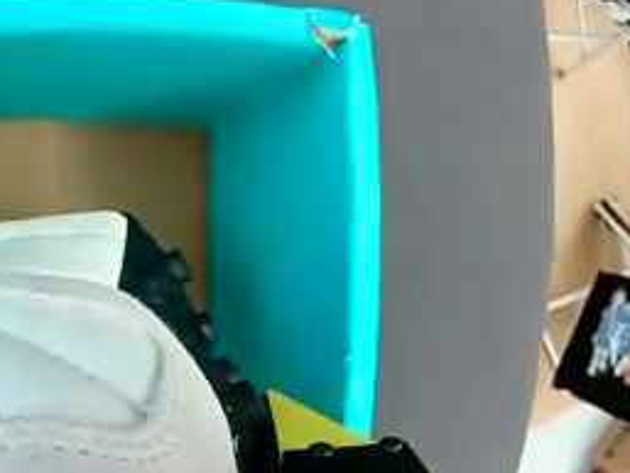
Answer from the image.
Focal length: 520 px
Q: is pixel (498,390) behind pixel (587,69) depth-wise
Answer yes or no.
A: No
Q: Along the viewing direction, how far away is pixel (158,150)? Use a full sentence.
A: In this image, the depth of pixel (158,150) is roughly 22.0 cm.
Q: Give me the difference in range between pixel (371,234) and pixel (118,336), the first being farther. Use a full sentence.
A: The distance from the camera to pixel (371,234) exceeds that to pixel (118,336) by 3.6 cm.
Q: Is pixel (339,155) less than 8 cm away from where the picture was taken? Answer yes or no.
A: No
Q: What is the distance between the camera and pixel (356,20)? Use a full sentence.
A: Pixel (356,20) is at a depth of 10.3 cm.
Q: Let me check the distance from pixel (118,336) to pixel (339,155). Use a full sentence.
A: A straight line from pixel (118,336) to pixel (339,155) would be 6.1 cm long.
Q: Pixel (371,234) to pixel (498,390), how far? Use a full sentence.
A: Between pixel (371,234) and pixel (498,390), the distance is 27.4 cm.
